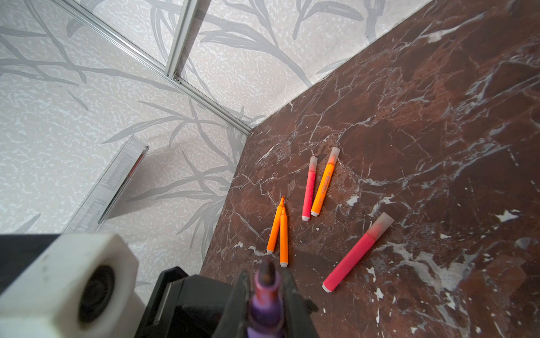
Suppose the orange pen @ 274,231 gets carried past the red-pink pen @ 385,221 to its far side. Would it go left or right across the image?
Right.
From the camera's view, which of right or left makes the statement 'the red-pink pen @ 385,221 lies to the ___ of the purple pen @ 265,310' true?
Right.
